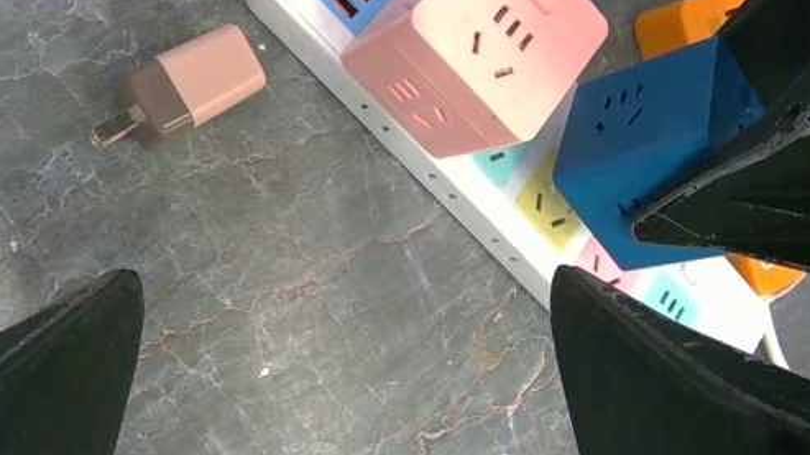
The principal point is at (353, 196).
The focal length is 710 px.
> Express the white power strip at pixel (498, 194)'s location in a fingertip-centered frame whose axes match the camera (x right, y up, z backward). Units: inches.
(2.5, 0.8, -6.0)
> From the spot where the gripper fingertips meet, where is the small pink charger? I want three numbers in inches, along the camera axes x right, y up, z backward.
(1.6, 2.5, -3.1)
